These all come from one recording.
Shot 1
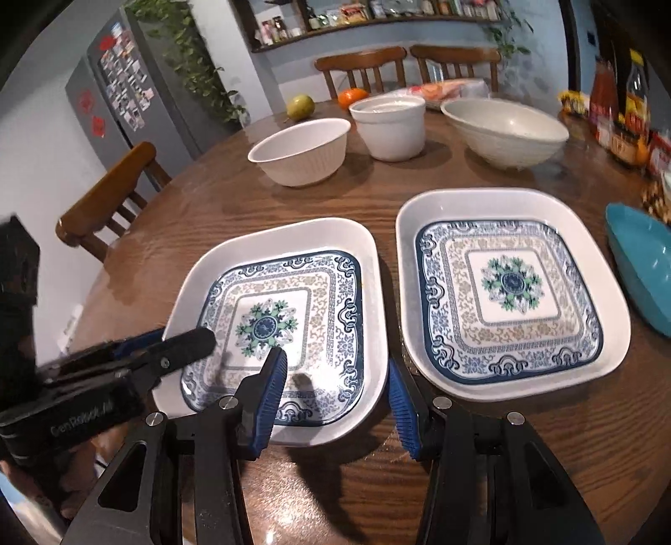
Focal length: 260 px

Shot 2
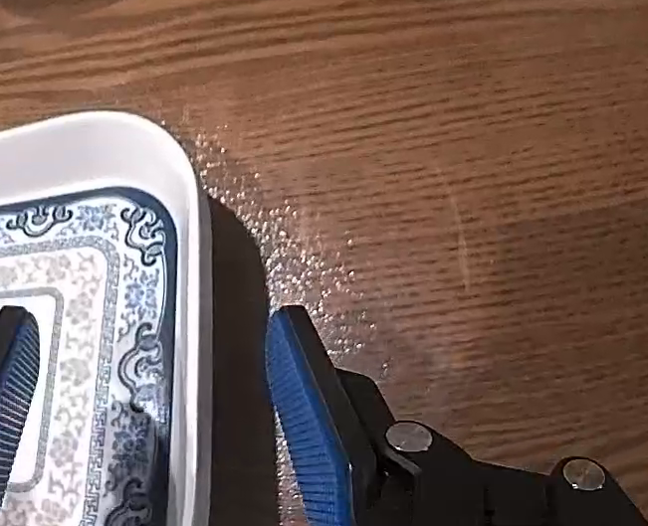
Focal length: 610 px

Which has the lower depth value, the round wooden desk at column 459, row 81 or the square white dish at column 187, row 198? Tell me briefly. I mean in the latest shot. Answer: The square white dish is the nearer one.
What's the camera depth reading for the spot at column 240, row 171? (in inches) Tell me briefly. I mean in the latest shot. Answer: Somewhere near 6.9 inches.
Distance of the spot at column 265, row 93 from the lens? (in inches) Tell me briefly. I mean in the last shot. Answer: Around 7.4 inches.
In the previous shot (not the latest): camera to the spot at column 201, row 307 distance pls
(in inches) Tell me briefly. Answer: I'd estimate 7.1 inches.
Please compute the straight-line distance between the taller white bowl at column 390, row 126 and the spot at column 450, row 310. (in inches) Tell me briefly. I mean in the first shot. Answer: 7.4 inches or so.
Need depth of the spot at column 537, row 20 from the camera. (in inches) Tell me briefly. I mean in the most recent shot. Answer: Approximately 7.4 inches.
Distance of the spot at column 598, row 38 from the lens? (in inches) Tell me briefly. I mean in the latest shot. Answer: It's roughly 7.1 inches from the lens.
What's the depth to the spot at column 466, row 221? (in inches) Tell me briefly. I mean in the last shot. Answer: The depth is 6.2 inches.
